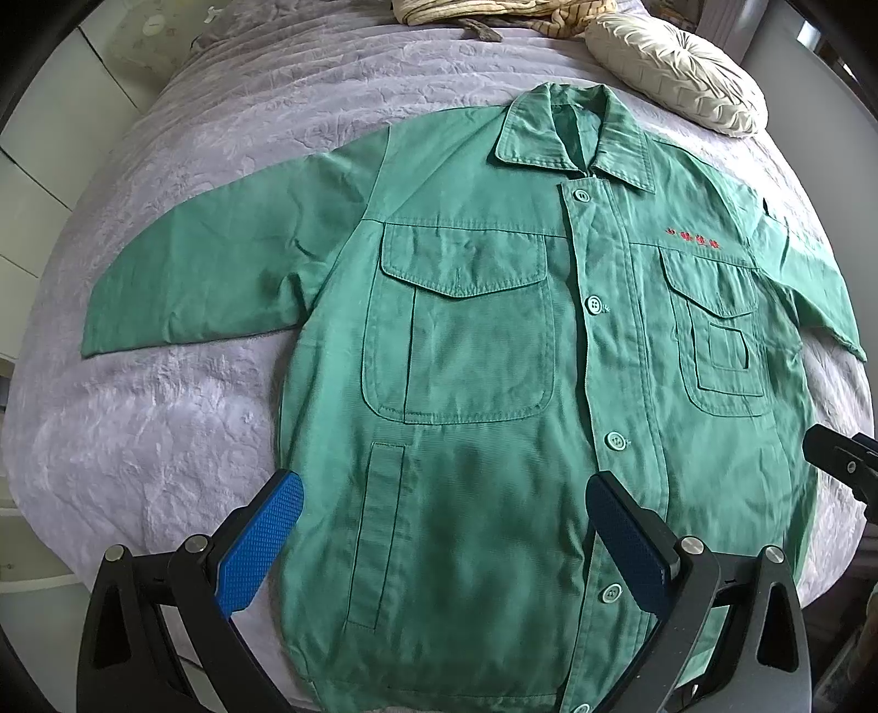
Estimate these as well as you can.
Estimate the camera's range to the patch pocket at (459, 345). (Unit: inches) 9.6 in.
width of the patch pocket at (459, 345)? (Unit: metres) 0.140 m.
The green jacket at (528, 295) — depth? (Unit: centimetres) 25.1 cm.
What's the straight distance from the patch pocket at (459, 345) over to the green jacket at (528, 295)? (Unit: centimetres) 6.8 cm.
